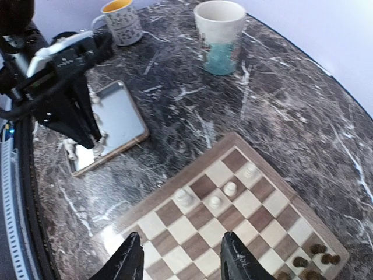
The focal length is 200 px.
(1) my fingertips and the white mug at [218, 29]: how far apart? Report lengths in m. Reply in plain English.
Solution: Around 0.319 metres to the white mug at [218, 29].
